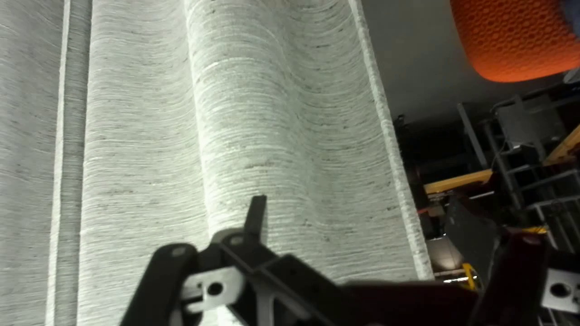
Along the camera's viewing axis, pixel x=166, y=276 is 96mm out.
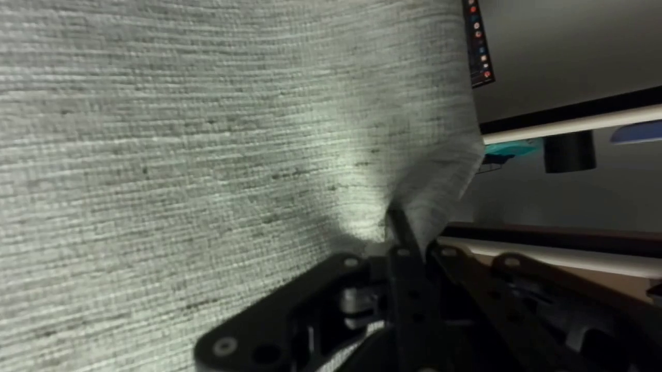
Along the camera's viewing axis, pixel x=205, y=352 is 84mm out.
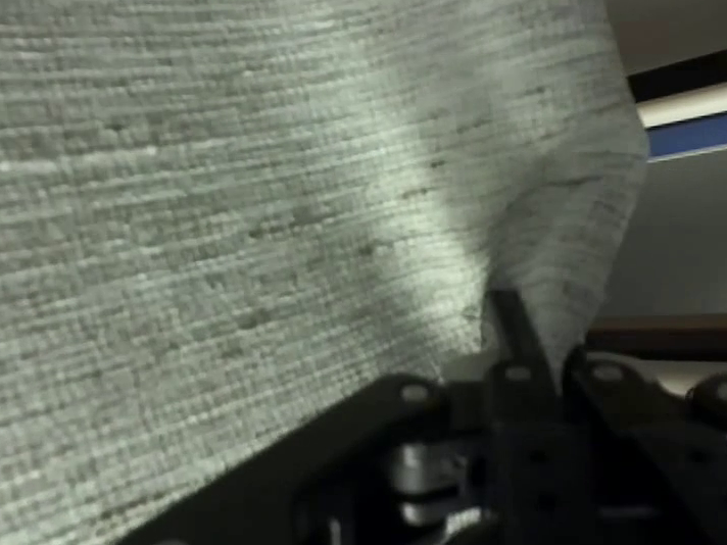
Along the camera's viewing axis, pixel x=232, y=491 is 99mm out.
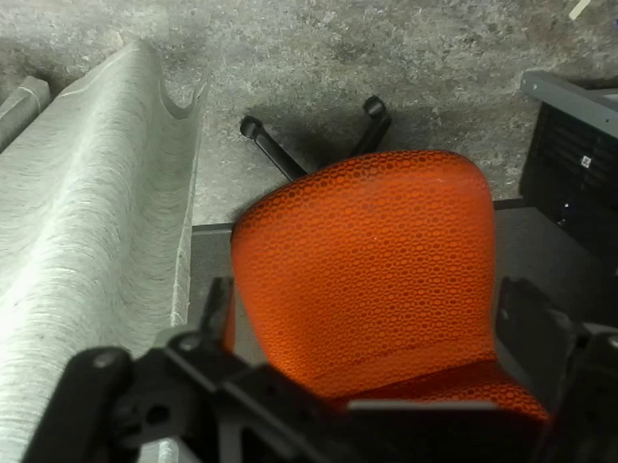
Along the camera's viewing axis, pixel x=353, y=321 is 990mm out.
